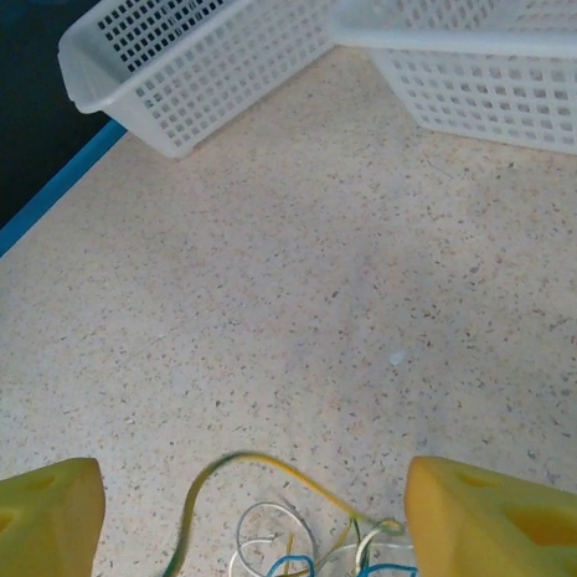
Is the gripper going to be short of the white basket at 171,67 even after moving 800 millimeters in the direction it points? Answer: nope
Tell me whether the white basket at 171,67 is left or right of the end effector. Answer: left
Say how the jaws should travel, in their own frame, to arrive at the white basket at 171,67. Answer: 66 millimeters to the left / 70 millimeters up / 385 millimeters forward
